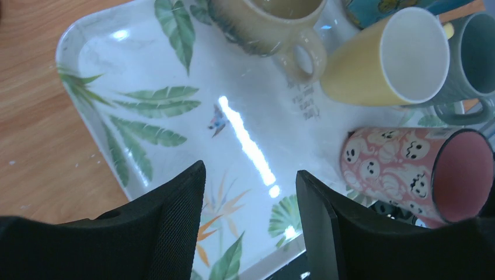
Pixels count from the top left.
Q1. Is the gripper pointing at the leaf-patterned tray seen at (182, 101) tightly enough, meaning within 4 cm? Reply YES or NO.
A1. NO.

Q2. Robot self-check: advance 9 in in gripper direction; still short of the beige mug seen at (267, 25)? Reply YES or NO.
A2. NO.

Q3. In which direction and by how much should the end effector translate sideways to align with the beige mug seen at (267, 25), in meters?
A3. I'd say 0.010 m to the right.

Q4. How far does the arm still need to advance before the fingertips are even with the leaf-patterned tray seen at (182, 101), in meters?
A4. About 0.111 m.

